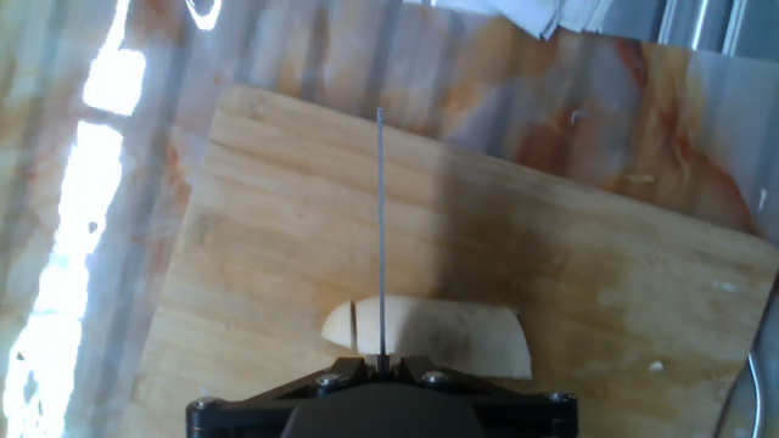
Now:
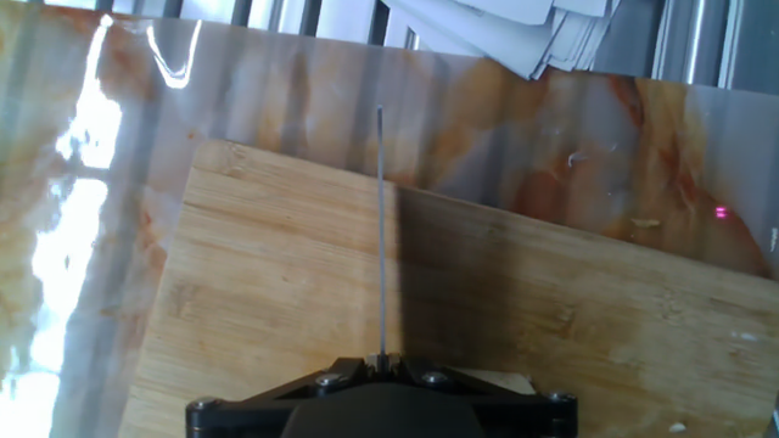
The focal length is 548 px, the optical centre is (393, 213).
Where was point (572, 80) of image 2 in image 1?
[581, 41]
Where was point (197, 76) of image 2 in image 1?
[224, 24]
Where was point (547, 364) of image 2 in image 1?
[538, 304]
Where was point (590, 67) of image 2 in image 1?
[599, 29]
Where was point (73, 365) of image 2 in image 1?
[104, 286]
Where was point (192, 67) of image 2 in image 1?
[220, 15]
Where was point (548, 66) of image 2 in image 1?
[558, 26]
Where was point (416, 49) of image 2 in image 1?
[434, 5]
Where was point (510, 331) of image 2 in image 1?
[506, 273]
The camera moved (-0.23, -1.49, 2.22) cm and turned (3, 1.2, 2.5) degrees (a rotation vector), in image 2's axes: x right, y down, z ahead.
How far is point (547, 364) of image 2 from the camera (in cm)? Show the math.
In image 1: (538, 304)
Lens distortion: small
Without the rotation = (538, 304) rotated by (-3, -1.2, -2.5) degrees = (532, 327)
Disparity in y = 327 - 364 = -37 px
Pixels from centre = 327 - 213 = 114 px
Depth = (focal length * move down - pixels from centre * move ahead) / disparity = (548 * (-1.49) - 114 * 2.22) / (-37) = (-816.52 - 253.08) / (-37) = -1069.6 / (-37) = 28.9 cm
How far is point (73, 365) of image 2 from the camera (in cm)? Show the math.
In image 1: (104, 286)
Lens distortion: small
Without the rotation = (104, 286) rotated by (-3, -1.2, -2.5) degrees = (91, 330)
Disparity in y = 330 - 365 = -35 px
Pixels from centre = 330 - 213 = 117 px
Depth = (focal length * move down - pixels from centre * move ahead) / disparity = (548 * (-1.49) - 117 * 2.22) / (-35) = (-816.52 - 259.74) / (-35) = -1076.26 / (-35) = 30.8 cm
